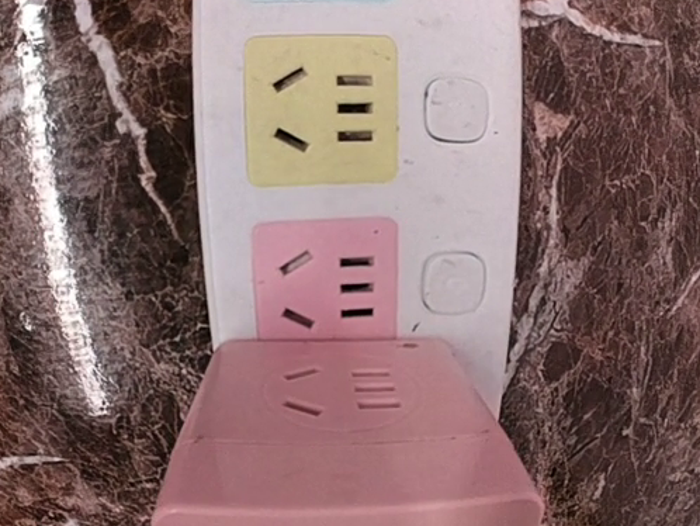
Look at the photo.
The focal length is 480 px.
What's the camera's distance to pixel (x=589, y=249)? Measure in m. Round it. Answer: ~0.15 meters.
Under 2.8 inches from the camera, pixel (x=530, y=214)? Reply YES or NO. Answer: NO.
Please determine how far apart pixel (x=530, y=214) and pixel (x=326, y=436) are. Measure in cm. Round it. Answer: ~11 centimeters.
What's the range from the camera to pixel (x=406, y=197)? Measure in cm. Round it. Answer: ~11 centimeters.
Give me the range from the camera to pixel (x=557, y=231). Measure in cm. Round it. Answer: ~15 centimeters.
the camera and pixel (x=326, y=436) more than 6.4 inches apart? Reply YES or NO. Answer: NO.
